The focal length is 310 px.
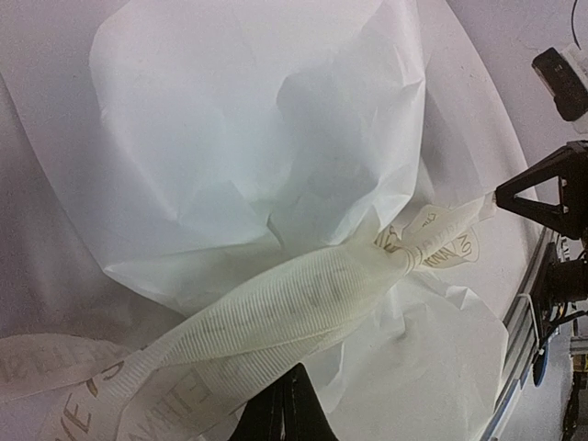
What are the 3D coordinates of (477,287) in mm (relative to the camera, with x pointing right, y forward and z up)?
(177, 248, -67)

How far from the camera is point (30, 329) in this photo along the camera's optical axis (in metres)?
0.086

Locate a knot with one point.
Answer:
(402, 245)

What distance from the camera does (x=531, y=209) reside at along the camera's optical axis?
197 millimetres

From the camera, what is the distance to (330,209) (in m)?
0.098

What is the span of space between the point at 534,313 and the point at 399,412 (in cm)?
31.7

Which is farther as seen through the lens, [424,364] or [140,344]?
[424,364]

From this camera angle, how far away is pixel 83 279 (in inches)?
3.99

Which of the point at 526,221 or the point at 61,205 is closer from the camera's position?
the point at 61,205

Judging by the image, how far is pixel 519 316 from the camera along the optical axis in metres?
0.279

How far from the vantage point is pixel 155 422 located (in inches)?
3.65

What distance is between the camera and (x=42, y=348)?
3.41 inches

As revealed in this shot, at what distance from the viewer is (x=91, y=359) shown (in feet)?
0.315

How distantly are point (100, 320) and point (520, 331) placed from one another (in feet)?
1.287

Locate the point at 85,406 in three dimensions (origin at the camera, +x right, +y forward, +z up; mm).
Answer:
(-79, 89, -75)

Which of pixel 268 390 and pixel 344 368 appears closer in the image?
pixel 268 390

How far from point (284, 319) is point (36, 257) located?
97 mm
